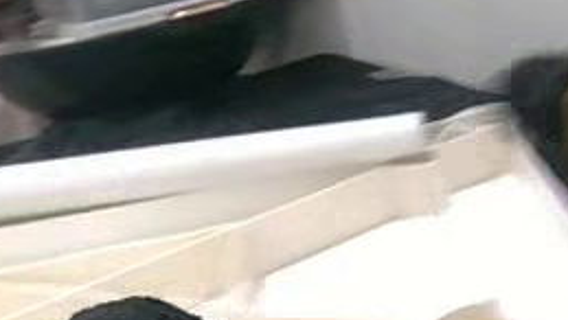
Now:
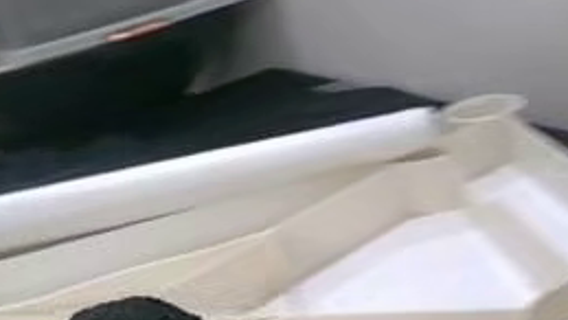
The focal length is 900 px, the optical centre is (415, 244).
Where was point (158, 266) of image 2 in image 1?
[210, 238]
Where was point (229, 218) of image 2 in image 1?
[278, 196]
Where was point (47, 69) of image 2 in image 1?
[107, 43]
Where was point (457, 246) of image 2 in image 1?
[496, 236]
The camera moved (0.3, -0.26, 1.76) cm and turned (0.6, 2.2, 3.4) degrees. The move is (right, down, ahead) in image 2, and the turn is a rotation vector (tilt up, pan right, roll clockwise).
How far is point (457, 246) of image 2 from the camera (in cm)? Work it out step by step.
In image 1: (496, 236)
Lens distortion: small
Without the rotation = (496, 236) rotated by (-0.6, -2.2, -3.4) degrees = (461, 242)
Shift in x = 461 − 457 = 4 px, too small to triangulate
Depth by eye ≈ 43.3 cm
